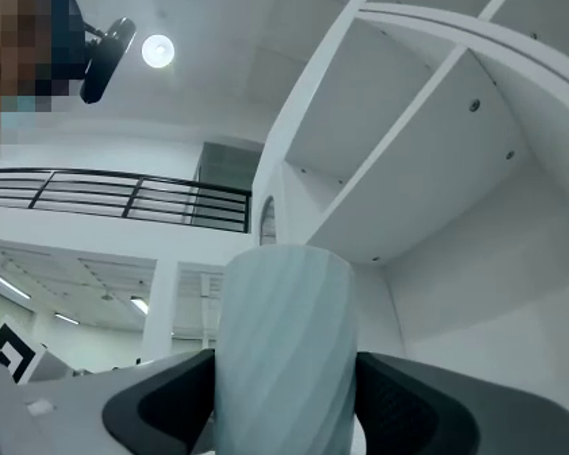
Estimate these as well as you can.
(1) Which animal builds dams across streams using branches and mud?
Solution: The beaver
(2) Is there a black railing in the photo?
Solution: Yes, a black railing runs along the upper level on the left.
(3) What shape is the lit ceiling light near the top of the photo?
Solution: Round, like a disc
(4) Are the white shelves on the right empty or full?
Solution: Empty
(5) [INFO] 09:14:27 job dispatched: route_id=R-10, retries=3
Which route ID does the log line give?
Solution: The log line gives the route ID R-10.
(6) how far is it point (x=291, y=392) to point (x=111, y=168)
(Unit: inches) Number only.
Solution: 146.3
